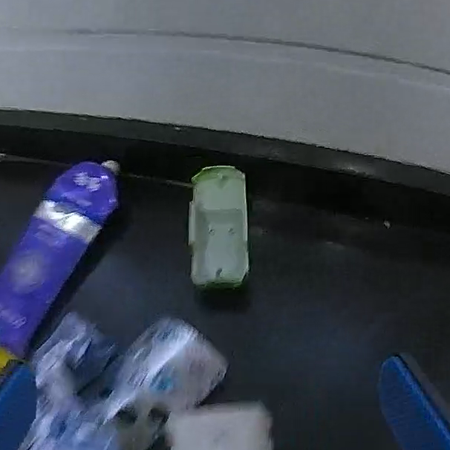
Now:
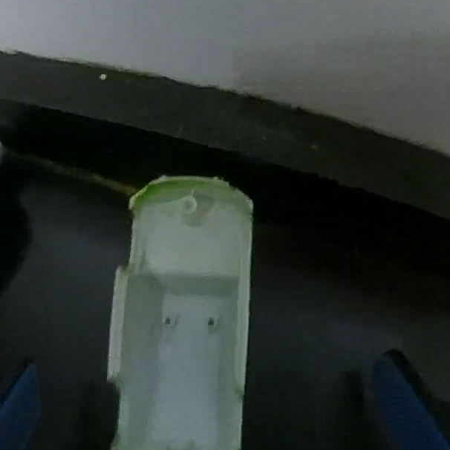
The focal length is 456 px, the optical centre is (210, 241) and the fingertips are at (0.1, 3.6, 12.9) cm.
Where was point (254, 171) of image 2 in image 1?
[265, 168]
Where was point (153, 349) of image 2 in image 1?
[206, 240]
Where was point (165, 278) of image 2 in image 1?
[210, 213]
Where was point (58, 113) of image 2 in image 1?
[157, 145]
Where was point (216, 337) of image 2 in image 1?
[233, 236]
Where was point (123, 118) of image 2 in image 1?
[193, 144]
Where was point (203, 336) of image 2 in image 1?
[227, 236]
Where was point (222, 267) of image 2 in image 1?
[234, 205]
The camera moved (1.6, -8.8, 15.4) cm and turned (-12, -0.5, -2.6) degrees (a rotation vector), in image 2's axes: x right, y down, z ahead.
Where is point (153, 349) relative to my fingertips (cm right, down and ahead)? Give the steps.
In image 1: (206, 240)
Lens distortion: small
With the camera's turn undone = (206, 240) rotated by (12, 0.5, 2.6) degrees = (212, 143)
Shift in y = 143 − 349 = -206 px
Pixels from centre = 143 − 241 = -98 px
Depth = (focal length × move down − pixels from centre × move ahead) / shift = (456 × (-8.8) − (-98) × 15.4) / (-206) = (-4012.8 − (-1509.2)) / (-206) = -2503.6 / (-206) = 12.2 cm
Right of the camera = (x − centre x) × depth / focal length = (153 − 210) × 12.2 / 456 = -1.5 cm
Down from the camera = (y − centre y) × depth / focal length = (349 − 241) × 12.2 / 456 = 2.9 cm
From the fingertips = (right, down, depth) − fingertips = (-1.5, 2.9, 12.2) − (0.1, 3.6, 12.9) = (-1.6, -0.7, -0.7) cm
Would closing now pinch that exact spot? yes
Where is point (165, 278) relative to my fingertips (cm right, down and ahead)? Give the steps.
In image 1: (210, 213)
Lens distortion: small
With the camera's turn undone = (210, 213) rotated by (12, 0.5, 2.6) degrees = (218, 115)
Shift in y = 115 − 278 = -163 px
Pixels from centre = 115 − 241 = -126 px
Depth = (focal length × move down − pixels from centre × move ahead) / shift = (456 × (-8.8) − (-126) × 15.4) / (-163) = (-4012.8 − (-1940.4)) / (-163) = -2072.4 / (-163) = 12.7 cm
Right of the camera = (x − centre x) × depth / focal length = (165 − 210) × 12.7 / 456 = -1.3 cm
Down from the camera = (y − centre y) × depth / focal length = (278 − 241) × 12.7 / 456 = 1.0 cm
From the fingertips = (right, down, depth) − fingertips = (-1.3, 1.0, 12.7) − (0.1, 3.6, 12.9) = (-1.4, -2.6, -0.2) cm
Would closing now pinch that exact spot? no
